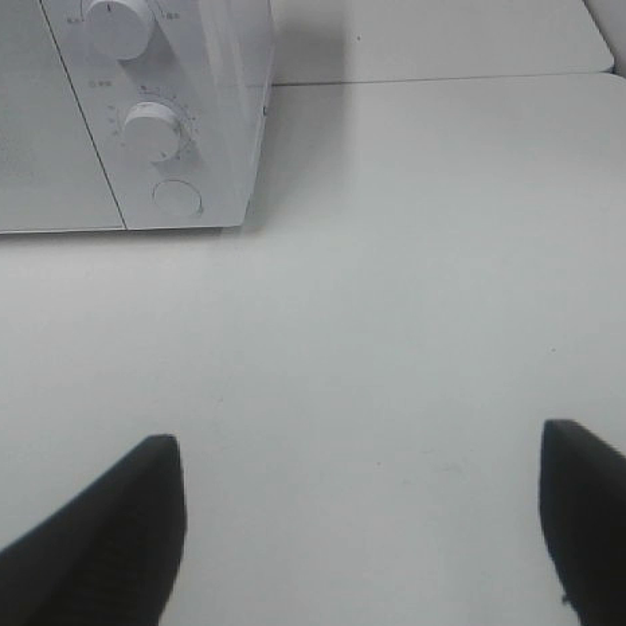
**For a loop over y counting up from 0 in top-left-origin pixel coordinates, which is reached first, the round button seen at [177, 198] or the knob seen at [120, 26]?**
The knob.

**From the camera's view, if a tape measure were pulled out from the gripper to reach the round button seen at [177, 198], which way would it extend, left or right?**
Left.

